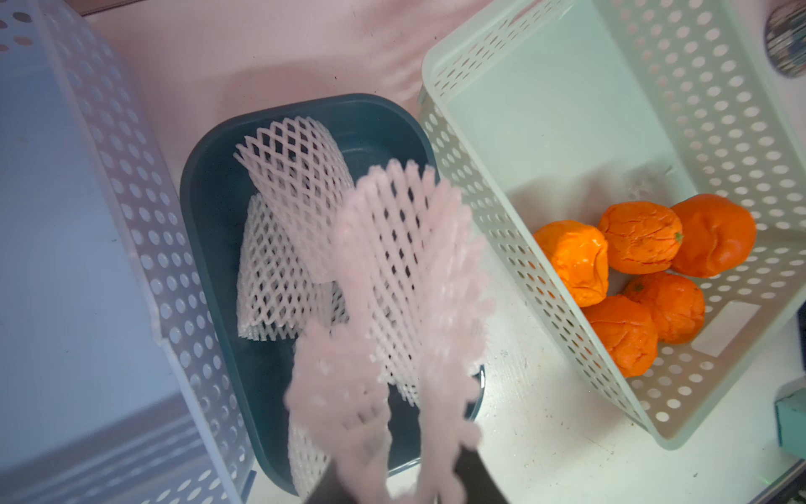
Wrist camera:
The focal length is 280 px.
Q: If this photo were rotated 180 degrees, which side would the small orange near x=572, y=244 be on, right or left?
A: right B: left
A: B
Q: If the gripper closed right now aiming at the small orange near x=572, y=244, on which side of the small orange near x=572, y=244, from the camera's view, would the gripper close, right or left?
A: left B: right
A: A
